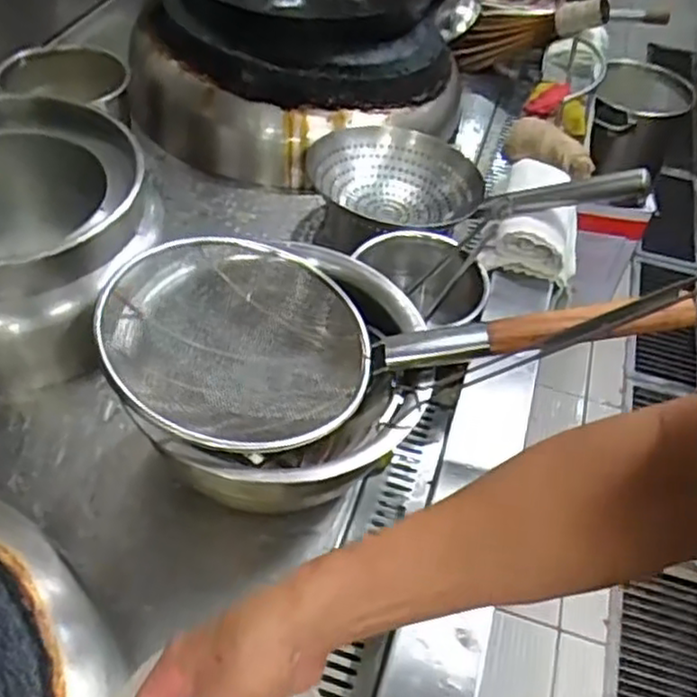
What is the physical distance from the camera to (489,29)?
138.1 centimetres

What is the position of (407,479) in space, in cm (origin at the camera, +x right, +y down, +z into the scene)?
(6.3, 13.9, 76.0)

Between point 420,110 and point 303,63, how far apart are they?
20.6 cm

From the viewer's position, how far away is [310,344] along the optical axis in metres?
0.724

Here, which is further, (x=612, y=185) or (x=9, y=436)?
(x=612, y=185)

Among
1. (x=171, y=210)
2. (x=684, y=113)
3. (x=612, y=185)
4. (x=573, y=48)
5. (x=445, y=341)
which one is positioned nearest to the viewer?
(x=445, y=341)

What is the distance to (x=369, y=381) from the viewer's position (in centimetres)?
66.3

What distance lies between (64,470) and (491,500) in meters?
0.488

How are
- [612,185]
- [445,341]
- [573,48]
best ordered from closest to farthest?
[445,341], [612,185], [573,48]

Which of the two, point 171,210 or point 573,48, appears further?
point 573,48

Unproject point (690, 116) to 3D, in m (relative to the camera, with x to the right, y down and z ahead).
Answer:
(0.781, -0.530, 1.636)

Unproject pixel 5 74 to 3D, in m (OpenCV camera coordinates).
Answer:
(-0.483, -0.387, 1.009)

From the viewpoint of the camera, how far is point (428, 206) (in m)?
1.006

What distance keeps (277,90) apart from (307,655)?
2.629 ft

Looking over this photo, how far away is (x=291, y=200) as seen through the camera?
3.383 ft

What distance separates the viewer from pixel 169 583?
2.181 feet

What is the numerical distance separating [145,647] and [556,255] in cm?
63.2

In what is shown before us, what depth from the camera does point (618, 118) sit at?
157.4cm

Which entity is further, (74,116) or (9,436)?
(74,116)

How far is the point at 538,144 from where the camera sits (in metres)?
1.040

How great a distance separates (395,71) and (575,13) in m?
0.440

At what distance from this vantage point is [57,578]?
0.598 meters

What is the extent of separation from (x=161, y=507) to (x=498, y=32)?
112.3 cm
